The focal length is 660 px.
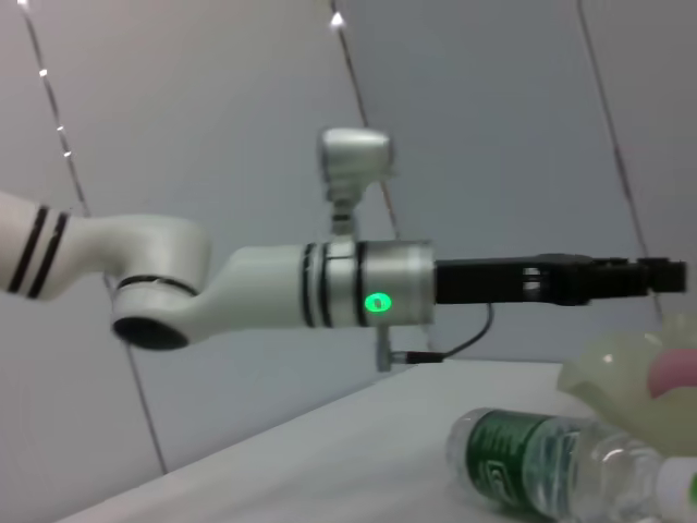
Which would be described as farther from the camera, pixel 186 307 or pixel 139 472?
pixel 139 472

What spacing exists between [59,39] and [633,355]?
725 mm

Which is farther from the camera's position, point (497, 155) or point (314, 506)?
point (497, 155)

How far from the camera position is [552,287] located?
416mm

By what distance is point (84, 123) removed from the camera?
0.806m

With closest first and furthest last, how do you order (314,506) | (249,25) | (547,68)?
(314,506) < (547,68) < (249,25)

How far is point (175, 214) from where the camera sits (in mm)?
847

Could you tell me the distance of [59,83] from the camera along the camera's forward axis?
2.613 ft

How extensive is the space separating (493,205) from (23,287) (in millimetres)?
523

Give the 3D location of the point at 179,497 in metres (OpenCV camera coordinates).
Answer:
(-0.184, 0.244, 0.692)

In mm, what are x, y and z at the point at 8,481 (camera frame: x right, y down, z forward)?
(-384, 241, 735)

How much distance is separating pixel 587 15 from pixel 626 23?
4.4 centimetres

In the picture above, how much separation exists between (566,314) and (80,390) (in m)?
0.568

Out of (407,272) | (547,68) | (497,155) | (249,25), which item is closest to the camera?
(407,272)

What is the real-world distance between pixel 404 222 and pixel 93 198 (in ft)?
1.378

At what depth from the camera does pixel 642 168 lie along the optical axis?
0.613 m

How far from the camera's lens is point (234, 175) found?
2.901ft

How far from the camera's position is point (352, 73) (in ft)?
3.186

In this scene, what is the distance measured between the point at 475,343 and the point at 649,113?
40.1 centimetres

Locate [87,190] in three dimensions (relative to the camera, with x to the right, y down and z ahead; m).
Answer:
(-0.324, -0.088, 0.803)

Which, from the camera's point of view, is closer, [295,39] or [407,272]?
[407,272]

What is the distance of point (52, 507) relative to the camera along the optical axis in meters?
0.754

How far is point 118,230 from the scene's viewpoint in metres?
0.478
